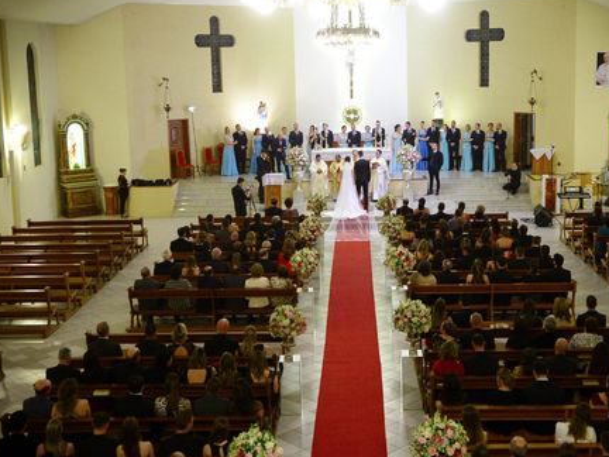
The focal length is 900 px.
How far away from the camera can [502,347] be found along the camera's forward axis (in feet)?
40.1

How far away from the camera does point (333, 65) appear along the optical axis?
97.7 feet

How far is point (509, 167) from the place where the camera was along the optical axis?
93.8 ft

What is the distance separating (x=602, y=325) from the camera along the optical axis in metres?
11.4

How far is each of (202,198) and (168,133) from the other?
286 centimetres

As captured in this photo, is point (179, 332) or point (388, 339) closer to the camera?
point (179, 332)

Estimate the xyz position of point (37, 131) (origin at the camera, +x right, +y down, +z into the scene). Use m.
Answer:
(-7.41, -2.69, 25.26)

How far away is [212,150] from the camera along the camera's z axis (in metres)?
29.3

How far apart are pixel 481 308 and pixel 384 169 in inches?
476

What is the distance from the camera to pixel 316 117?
30085 mm

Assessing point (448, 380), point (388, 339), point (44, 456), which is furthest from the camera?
point (388, 339)

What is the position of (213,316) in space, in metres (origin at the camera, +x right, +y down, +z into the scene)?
(-1.46, 1.41, 14.54)

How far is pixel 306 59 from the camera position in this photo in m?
29.7

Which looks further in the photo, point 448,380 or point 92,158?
point 92,158

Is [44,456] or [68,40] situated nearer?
[44,456]

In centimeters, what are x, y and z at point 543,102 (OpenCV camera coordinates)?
(755, -399, 2791)

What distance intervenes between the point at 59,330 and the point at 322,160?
12.8 m

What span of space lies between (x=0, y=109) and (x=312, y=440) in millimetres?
15298

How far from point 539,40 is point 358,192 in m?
8.22

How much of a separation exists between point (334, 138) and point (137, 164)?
6.45 m

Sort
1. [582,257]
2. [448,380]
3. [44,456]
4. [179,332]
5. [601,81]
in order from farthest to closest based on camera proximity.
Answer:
1. [601,81]
2. [582,257]
3. [179,332]
4. [448,380]
5. [44,456]

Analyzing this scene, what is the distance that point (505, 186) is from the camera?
26.2m

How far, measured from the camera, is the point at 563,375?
9.83 metres
